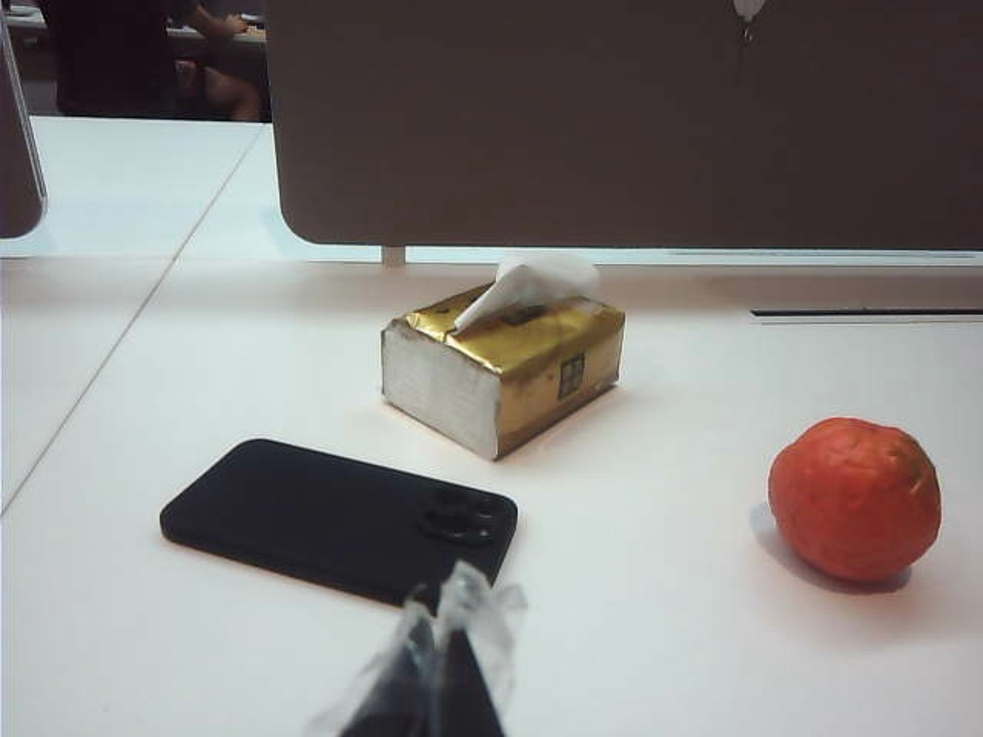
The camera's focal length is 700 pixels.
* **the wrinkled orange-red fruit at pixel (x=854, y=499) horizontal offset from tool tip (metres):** 0.161 to the right
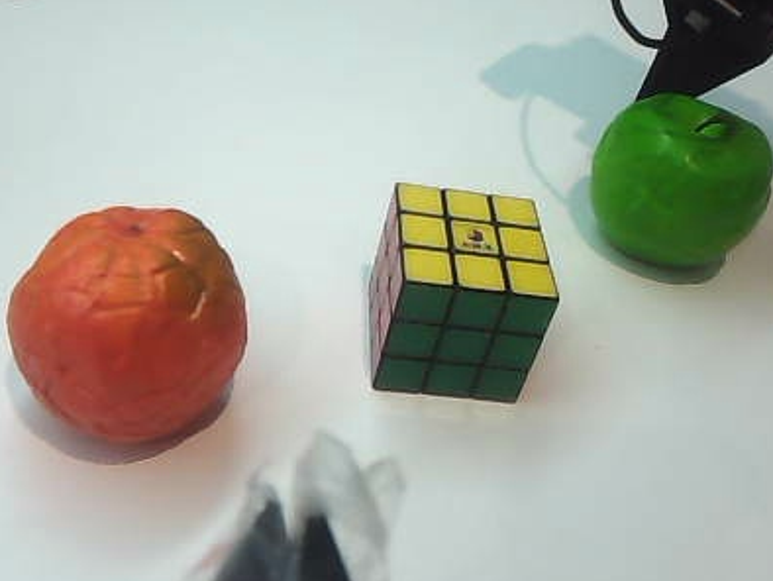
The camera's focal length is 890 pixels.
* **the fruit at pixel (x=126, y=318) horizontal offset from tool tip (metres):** 0.065 to the left
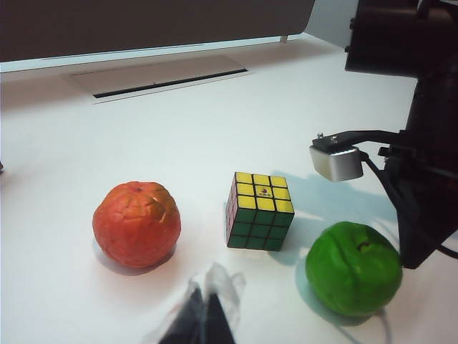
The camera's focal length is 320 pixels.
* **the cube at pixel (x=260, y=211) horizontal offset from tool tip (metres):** 0.031 to the right
